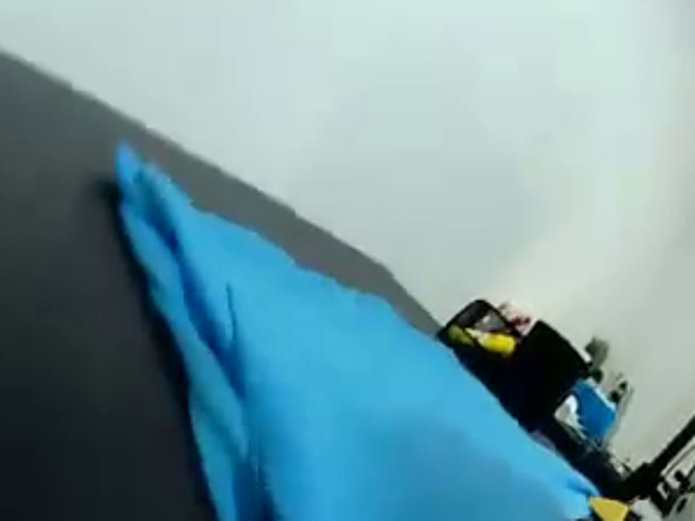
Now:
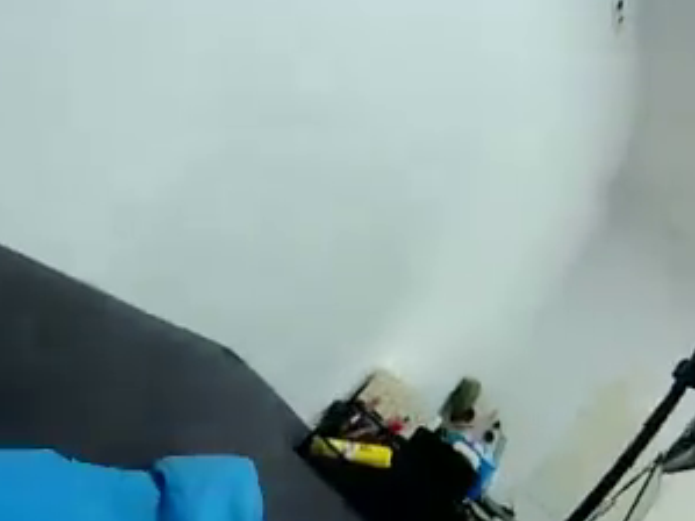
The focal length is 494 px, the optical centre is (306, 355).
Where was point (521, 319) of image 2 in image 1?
[643, 274]
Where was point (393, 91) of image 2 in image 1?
[495, 52]
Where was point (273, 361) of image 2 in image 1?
[414, 286]
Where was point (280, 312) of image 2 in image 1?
[418, 241]
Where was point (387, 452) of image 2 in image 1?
[510, 341]
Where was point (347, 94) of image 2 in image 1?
[457, 55]
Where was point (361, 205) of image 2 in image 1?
[480, 149]
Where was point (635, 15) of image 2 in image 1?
out of view
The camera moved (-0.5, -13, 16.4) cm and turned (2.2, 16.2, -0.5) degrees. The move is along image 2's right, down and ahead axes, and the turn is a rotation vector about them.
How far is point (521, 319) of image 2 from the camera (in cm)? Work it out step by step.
Match in image 1: (643, 274)
Lens distortion: too large to triangulate
Estimated depth ≈ 227.6 cm
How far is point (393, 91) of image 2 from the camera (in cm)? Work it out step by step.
Match in image 1: (495, 52)
Lens distortion: too large to triangulate
Estimated depth ≈ 73.2 cm
